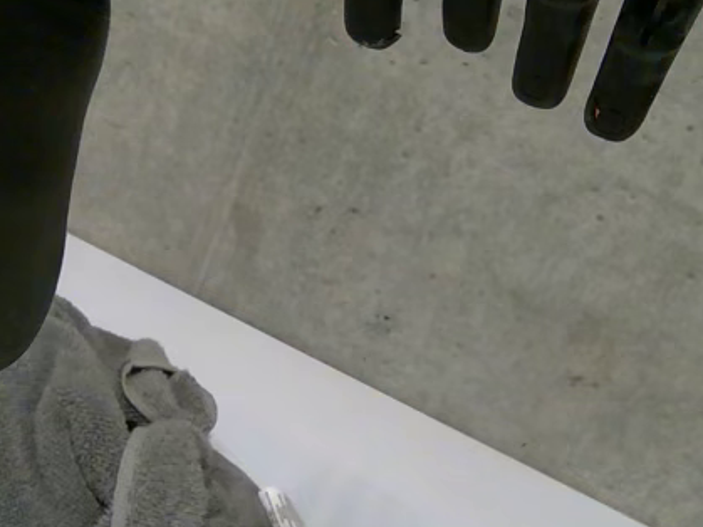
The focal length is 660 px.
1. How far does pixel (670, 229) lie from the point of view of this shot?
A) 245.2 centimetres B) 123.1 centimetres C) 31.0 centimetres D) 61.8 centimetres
D
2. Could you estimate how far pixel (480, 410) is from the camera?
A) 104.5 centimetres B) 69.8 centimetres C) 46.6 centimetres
B
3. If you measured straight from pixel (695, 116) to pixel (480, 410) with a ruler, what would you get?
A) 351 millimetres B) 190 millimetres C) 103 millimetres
A
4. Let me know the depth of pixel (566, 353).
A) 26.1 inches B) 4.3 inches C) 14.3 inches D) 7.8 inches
A
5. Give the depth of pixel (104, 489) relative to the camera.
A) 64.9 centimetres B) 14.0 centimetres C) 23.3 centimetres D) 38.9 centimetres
D
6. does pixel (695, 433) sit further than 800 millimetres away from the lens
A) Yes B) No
B
